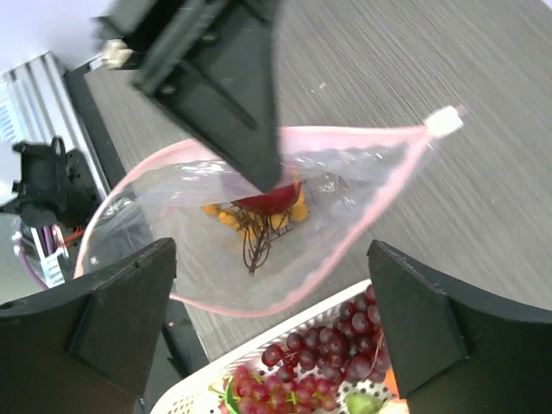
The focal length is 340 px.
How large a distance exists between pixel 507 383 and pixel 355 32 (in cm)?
58.3

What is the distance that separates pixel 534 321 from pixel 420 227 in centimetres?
42.6

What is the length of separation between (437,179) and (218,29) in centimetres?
40.6

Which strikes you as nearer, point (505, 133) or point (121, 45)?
point (121, 45)

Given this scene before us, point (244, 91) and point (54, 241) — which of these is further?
point (54, 241)

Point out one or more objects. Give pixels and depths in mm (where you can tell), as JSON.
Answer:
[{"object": "dark red fruit", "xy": [269, 200]}, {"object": "zipper", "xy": [354, 131], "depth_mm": 180}]

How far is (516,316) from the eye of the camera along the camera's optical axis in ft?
0.214

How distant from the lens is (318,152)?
185 millimetres

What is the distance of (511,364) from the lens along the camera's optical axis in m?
0.059

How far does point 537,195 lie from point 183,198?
474mm

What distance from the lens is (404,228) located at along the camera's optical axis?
457mm

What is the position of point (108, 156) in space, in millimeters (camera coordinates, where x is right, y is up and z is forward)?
(-273, 81, 542)

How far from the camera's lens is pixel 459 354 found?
7.4cm

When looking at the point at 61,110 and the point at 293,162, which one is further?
the point at 61,110

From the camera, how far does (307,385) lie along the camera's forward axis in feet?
1.281

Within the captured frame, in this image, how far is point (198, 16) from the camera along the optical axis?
13.9cm

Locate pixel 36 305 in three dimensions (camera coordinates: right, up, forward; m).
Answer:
(-0.052, -0.021, 0.072)

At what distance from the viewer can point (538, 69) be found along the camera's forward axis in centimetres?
49.2
